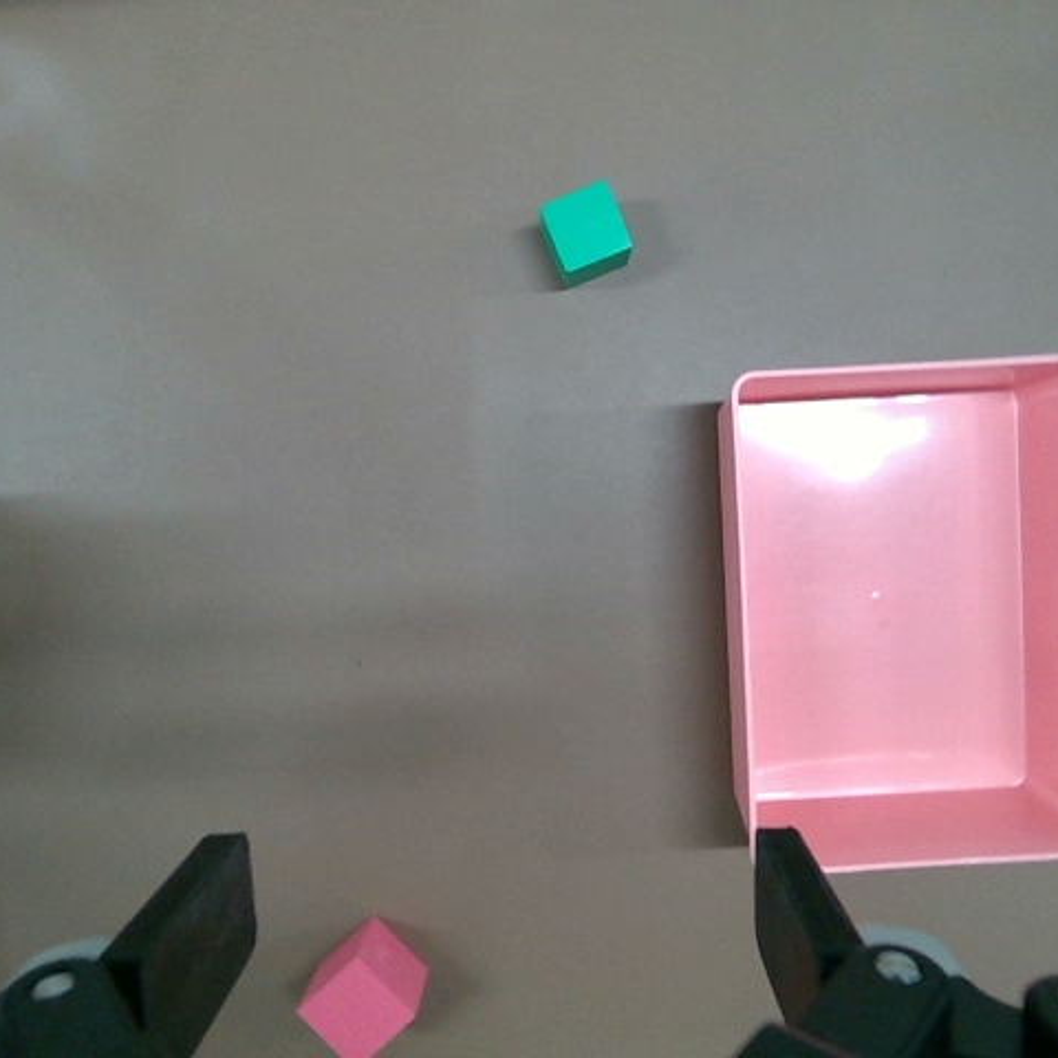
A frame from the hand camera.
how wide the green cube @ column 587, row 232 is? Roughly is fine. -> 2 inches.
